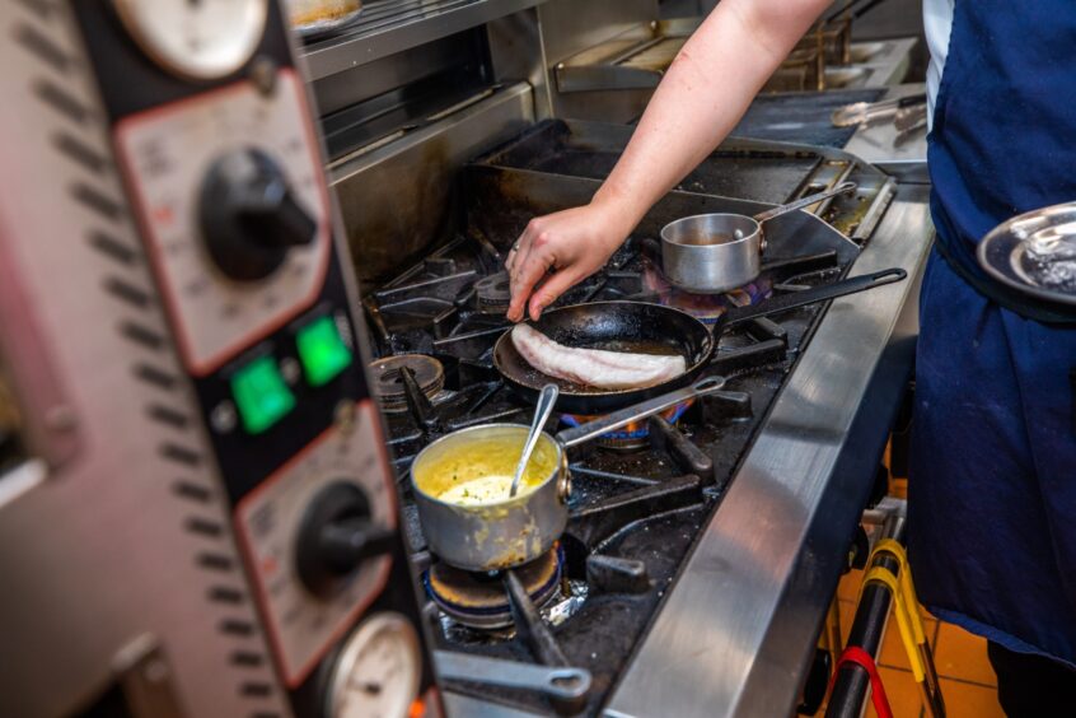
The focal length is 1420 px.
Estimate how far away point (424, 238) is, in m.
1.824
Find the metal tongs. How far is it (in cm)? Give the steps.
Pixel: (875, 111)
Opposite edges: (831, 120), (925, 99)
Size in the image = sqrt((925 - 831)^2 + (120 - 99)^2) = 96 px
Actual size ≈ 14.4 cm
Depth = focal length * actual size / size in the image = 1420 * 14.4 / 96 = 213.0 cm
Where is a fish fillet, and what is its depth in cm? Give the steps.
Pixel: (594, 363)
Opposite edges: (515, 348), (686, 371)
Size in the image = sqrt((686 - 515)^2 + (371 - 348)^2) = 173 px
Actual size ≈ 17.3 cm
Depth = focal length * actual size / size in the image = 1420 * 17.3 / 173 = 142.0 cm
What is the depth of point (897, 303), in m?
1.565
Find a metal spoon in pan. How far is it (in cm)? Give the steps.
Pixel: (536, 430)
Opposite edges: (510, 495), (553, 385)
Size in the image = sqrt((553 - 510)^2 + (495 - 385)^2) = 118 px
Actual size ≈ 10.8 cm
Depth = focal length * actual size / size in the image = 1420 * 10.8 / 118 = 130.0 cm
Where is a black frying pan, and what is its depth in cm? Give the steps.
Pixel: (646, 341)
Opposite edges: (501, 376), (906, 273)
Size in the image = sqrt((906 - 501)^2 + (376 - 273)^2) = 418 px
Actual size ≈ 45.0 cm
Depth = focal length * actual size / size in the image = 1420 * 45.0 / 418 = 152.9 cm
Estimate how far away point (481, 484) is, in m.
1.248
